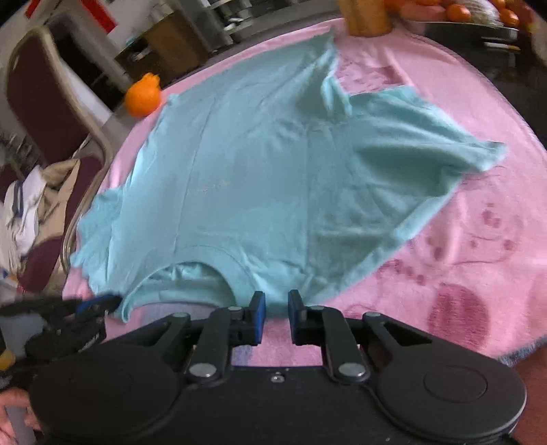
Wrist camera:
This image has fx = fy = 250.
Not the pixel distance, the real one: how far is the spot at pixel (78, 215) from the spot at pixel (354, 325), in m? Reply in plain English. distance from the spot at pixel (78, 215) to the spot at pixel (354, 325) is roughly 0.568 meters
Which sits closer to the camera, the spot at pixel (78, 215) or the spot at pixel (354, 325), in this frame? Reply in plain English. Of the spot at pixel (78, 215) and the spot at pixel (354, 325), the shallower in depth is the spot at pixel (354, 325).
does the spot at pixel (358, 416) sit further than 0.098 meters away from the lens No.
The spot at pixel (205, 291) or the spot at pixel (188, 172): which one is farther away from the camera? Reply in plain English. Ranking the spot at pixel (205, 291) and the spot at pixel (188, 172) by depth, the farther comes out as the spot at pixel (188, 172).
i need the depth for the spot at pixel (232, 26)
In m, please. Reply in plain English. The photo places the spot at pixel (232, 26) at a depth of 1.625 meters.
How far is the spot at pixel (215, 107) from where the picture was taken, in m? Reply in plain English. The camera sees the spot at pixel (215, 107) at a depth of 0.366 meters.
